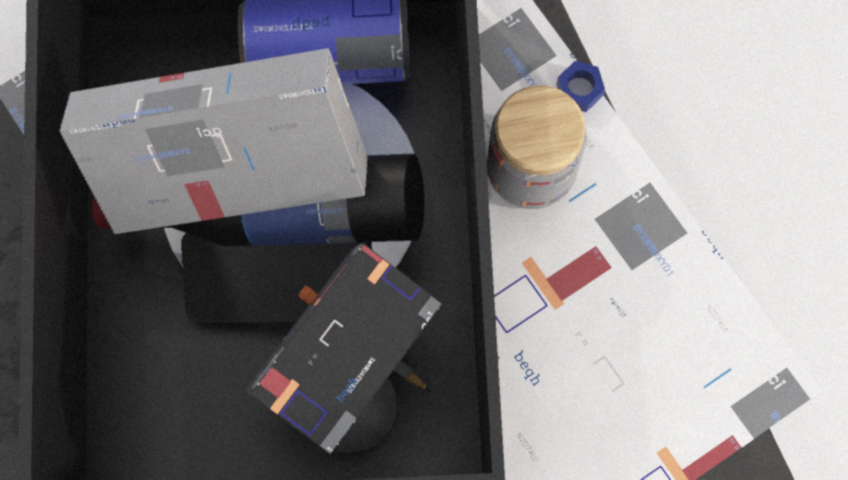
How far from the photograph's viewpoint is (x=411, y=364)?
1.189 metres

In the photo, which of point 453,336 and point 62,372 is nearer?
point 62,372

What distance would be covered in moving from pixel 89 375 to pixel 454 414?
0.268 m

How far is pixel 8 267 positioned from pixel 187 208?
7.99 inches

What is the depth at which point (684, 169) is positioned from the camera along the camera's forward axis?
194.2cm

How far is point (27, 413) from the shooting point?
1.012m

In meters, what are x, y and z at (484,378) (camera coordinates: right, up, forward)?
(0.039, -0.090, 1.054)

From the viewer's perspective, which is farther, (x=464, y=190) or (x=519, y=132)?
(x=464, y=190)

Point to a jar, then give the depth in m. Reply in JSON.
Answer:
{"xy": [536, 147], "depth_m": 1.133}

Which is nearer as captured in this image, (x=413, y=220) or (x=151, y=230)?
(x=413, y=220)

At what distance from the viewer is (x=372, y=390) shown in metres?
1.040

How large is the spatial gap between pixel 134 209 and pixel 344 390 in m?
0.191

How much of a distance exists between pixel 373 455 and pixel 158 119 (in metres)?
0.303

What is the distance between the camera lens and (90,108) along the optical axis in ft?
3.432

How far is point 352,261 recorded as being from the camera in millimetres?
1042

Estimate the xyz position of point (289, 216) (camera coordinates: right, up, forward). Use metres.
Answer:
(-0.091, 0.016, 1.102)

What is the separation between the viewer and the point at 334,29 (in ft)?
3.833

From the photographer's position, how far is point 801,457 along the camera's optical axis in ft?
6.083
